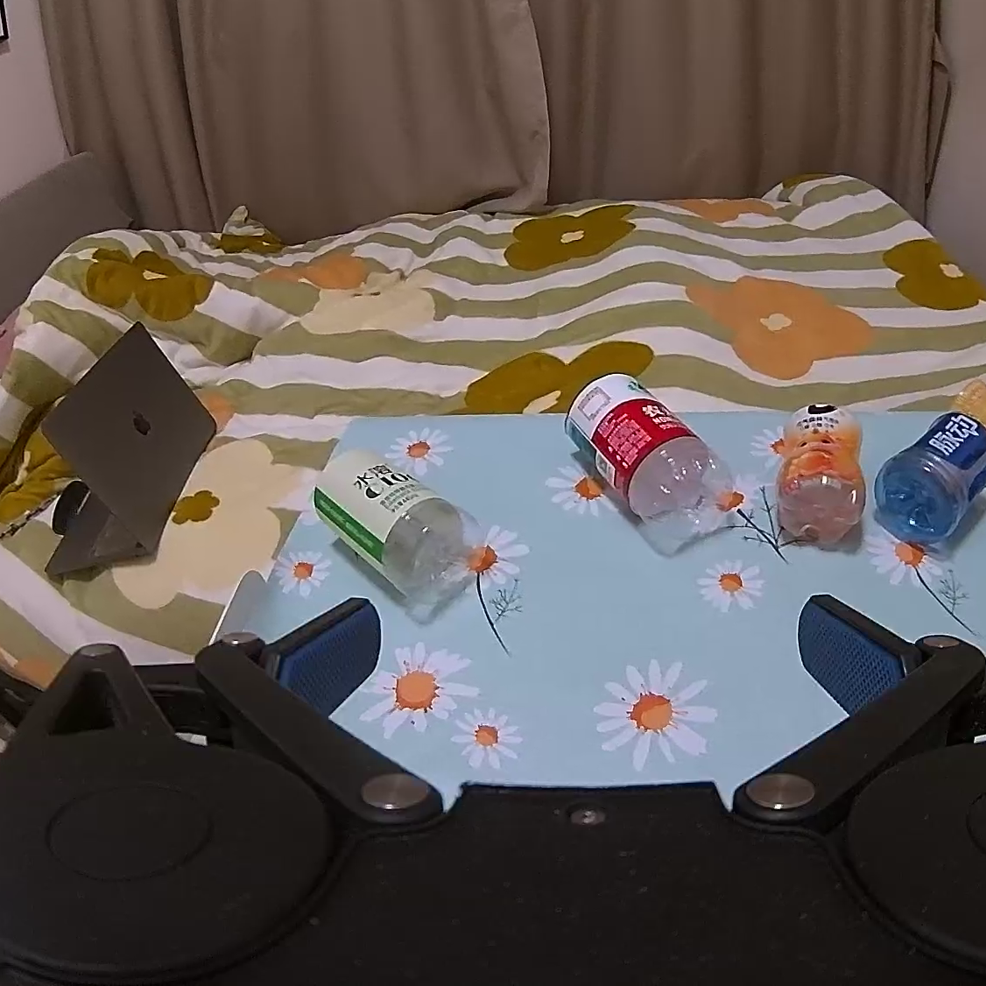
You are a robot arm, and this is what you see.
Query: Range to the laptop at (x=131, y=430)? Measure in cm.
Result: 68.6 cm from the camera.
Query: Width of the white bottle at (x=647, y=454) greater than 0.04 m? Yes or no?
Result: yes
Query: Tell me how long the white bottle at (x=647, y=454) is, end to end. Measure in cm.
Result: 13.0 cm end to end.
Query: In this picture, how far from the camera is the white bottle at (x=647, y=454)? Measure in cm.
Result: The white bottle at (x=647, y=454) sits about 40.3 cm away.
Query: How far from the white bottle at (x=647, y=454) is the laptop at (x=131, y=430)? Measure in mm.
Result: I'd say 680 mm.
